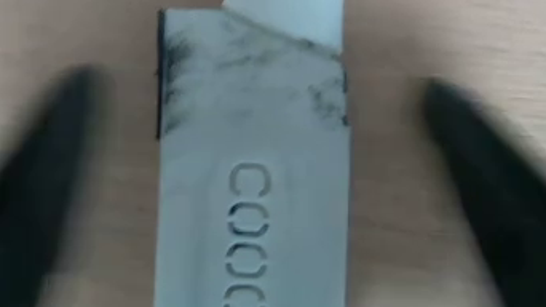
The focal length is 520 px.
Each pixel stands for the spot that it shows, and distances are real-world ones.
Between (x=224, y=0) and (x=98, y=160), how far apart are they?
0.170 ft

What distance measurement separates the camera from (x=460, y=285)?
0.136 meters

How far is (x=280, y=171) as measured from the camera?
119 mm

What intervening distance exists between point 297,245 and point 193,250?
23 mm

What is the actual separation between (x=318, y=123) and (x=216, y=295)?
44mm

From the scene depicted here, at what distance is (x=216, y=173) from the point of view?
0.117m

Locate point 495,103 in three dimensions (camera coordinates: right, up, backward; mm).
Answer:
(57, 13, -139)

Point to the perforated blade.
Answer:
(251, 186)

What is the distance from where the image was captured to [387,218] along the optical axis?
13.4 cm

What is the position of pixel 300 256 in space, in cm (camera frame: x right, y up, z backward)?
(0.6, -2.3, -12.0)

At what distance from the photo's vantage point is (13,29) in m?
0.124

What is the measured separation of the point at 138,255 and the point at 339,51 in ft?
0.226

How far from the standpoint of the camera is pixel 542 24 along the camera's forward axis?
143mm

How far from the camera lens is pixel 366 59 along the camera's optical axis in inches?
5.34

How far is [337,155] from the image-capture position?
0.122 metres
